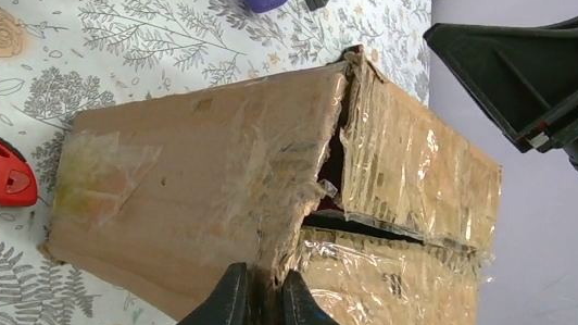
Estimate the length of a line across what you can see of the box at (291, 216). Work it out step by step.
Physical size ≈ 25.1 cm
Edges: (75, 264), (498, 171)
Apparent size = √((498 - 75)² + (264 - 171)²) = 433 px
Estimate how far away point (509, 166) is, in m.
0.729
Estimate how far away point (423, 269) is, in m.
0.197
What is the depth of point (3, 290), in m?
0.258
